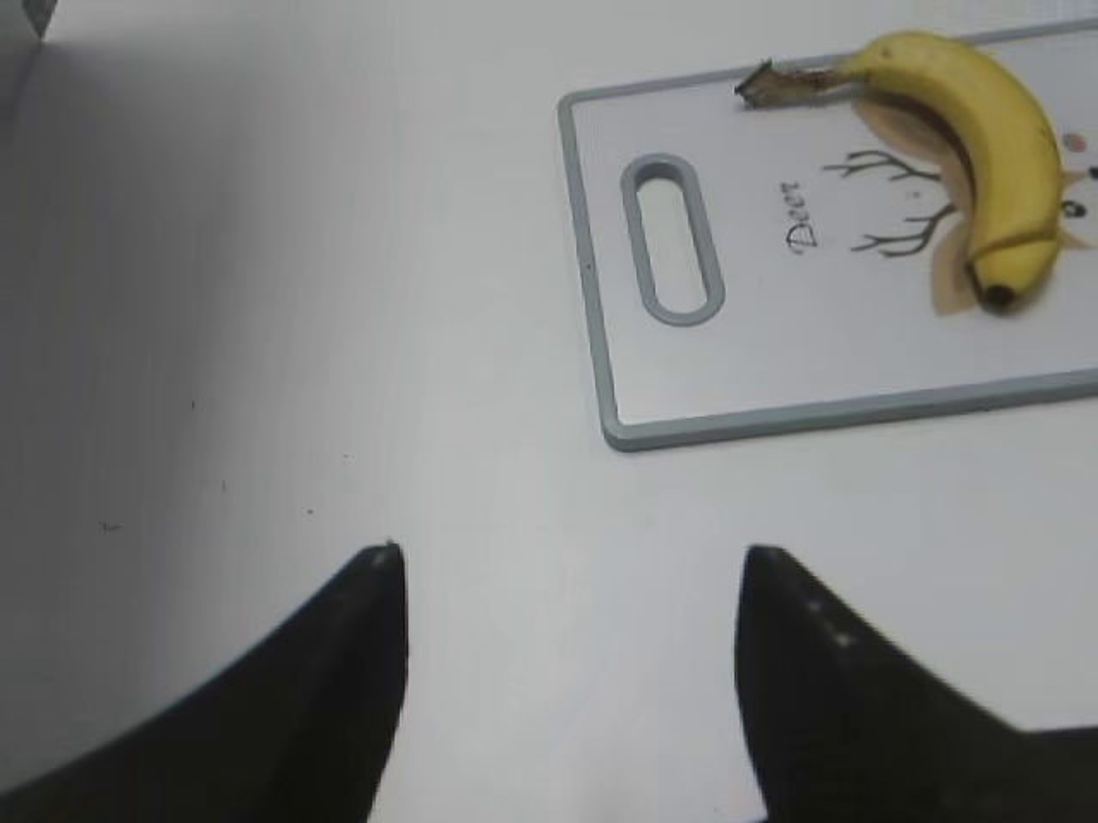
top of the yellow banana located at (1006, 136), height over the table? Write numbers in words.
Four centimetres.
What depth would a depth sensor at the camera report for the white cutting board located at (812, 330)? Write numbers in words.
Thirty-nine centimetres.
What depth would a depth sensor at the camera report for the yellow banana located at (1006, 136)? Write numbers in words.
Forty centimetres.
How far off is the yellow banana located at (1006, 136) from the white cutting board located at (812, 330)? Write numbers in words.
Thirteen centimetres.
